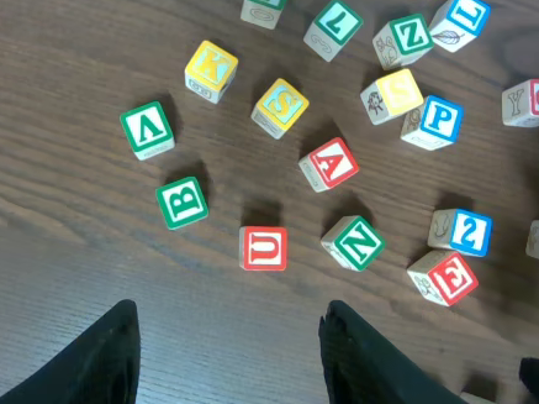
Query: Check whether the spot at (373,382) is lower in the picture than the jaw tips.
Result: yes
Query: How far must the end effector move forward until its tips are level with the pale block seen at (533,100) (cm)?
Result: 24.0 centimetres
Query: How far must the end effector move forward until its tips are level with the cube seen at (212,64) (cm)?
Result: 23.2 centimetres
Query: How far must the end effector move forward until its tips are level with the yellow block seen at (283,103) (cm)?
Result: 22.0 centimetres
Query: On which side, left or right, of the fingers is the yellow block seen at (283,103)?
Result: right
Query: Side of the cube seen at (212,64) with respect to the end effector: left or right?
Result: left
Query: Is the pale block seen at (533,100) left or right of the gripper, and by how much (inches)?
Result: right by 9.5 inches
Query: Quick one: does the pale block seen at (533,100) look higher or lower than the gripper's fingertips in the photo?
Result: higher
